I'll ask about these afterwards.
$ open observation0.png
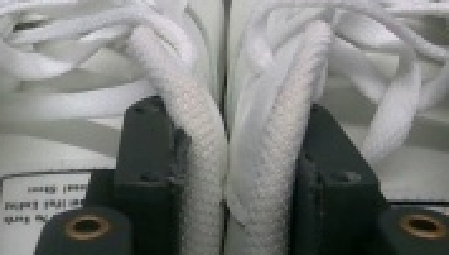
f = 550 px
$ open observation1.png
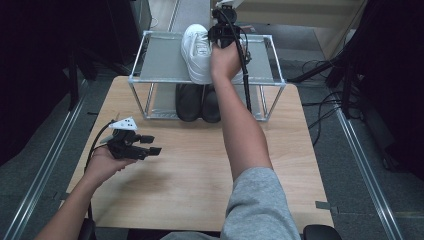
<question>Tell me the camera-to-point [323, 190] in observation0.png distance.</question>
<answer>Approximately 7.5 centimeters</answer>
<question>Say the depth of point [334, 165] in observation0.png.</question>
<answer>Approximately 8.0 centimeters</answer>
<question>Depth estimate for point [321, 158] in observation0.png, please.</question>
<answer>Approximately 8.2 centimeters</answer>
